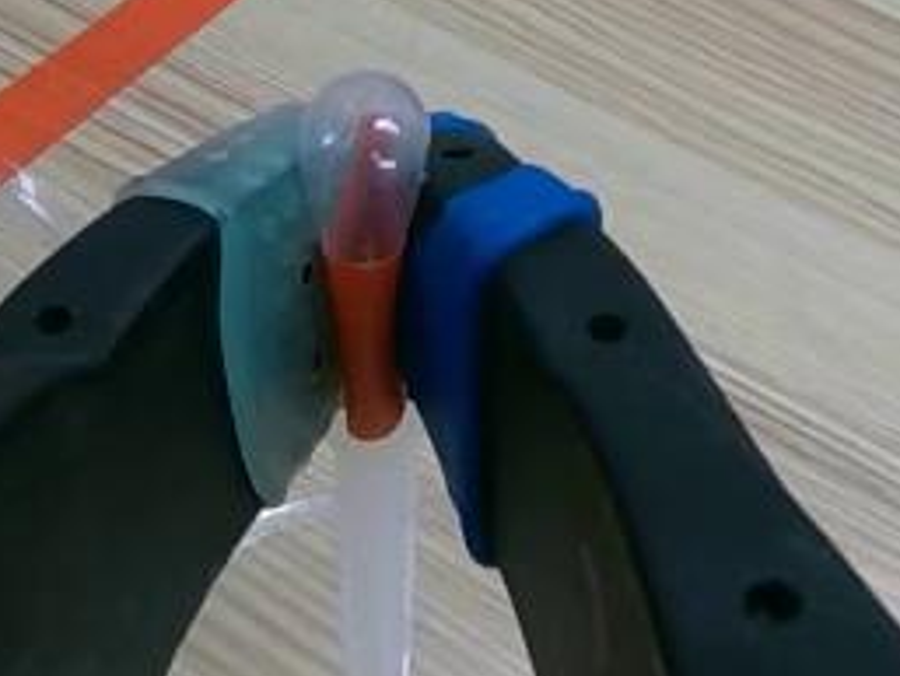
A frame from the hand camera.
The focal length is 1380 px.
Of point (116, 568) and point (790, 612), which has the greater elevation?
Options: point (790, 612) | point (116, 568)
point (790, 612)

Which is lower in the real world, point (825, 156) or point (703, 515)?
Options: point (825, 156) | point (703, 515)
point (825, 156)

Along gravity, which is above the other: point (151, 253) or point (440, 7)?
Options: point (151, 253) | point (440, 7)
point (151, 253)

